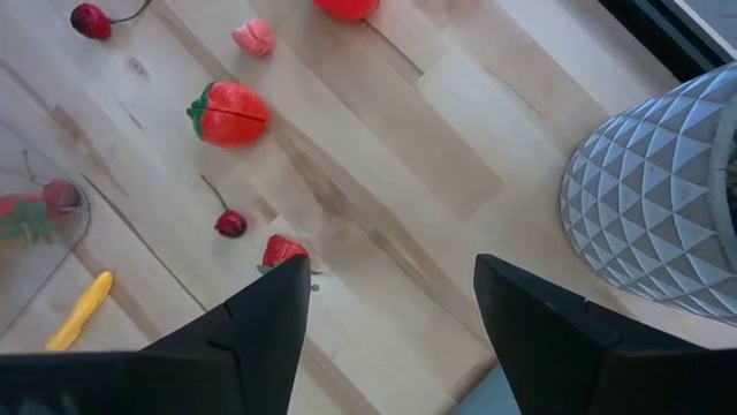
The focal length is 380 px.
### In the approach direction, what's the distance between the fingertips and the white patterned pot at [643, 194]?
About 7.1 centimeters

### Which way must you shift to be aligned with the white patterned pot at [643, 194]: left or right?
Right

